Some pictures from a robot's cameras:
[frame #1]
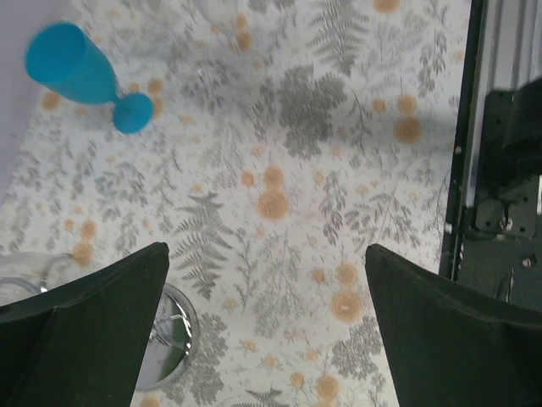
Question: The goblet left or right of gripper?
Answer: Left.

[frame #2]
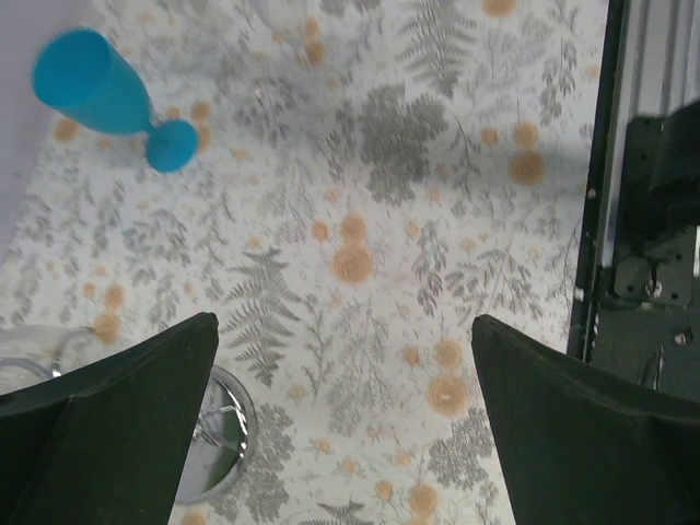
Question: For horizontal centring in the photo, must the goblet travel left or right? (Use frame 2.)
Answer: Right.

